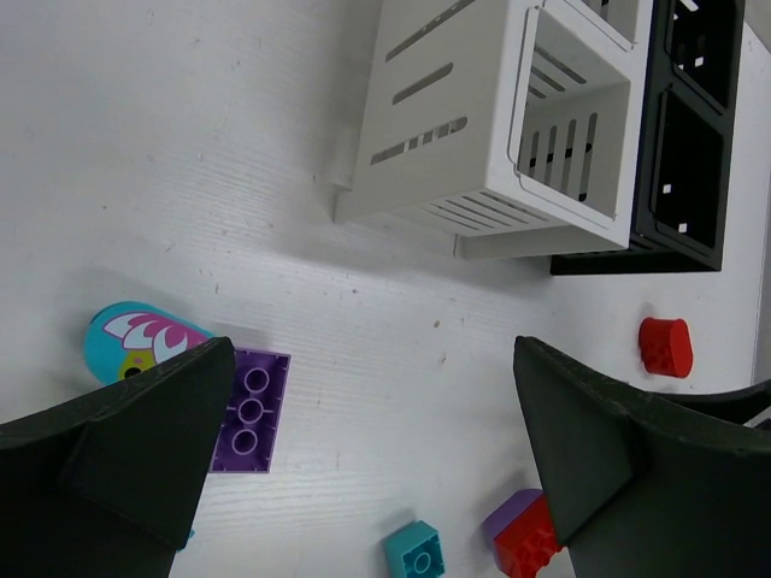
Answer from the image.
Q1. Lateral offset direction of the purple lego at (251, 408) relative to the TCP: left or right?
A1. left

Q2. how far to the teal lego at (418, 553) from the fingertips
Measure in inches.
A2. 8.7

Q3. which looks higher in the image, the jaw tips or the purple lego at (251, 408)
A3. the jaw tips

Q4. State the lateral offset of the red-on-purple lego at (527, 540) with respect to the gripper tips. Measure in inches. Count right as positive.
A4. +4.2

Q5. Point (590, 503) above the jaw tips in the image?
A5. no

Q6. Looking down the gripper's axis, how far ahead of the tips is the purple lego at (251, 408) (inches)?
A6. 1.1

